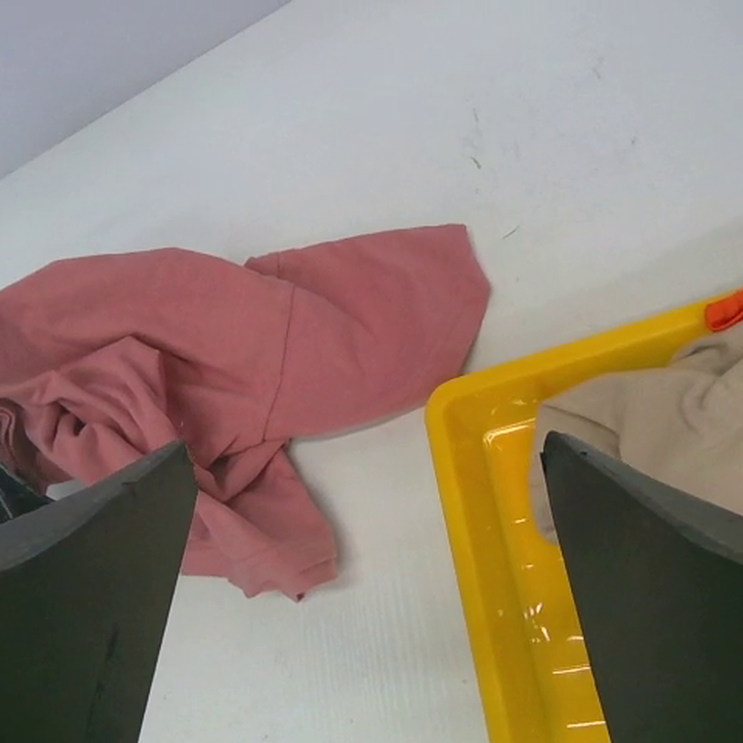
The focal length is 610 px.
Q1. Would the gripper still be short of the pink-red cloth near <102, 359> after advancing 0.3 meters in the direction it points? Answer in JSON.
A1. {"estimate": false}

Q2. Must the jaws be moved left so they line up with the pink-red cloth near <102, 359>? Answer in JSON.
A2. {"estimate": true}

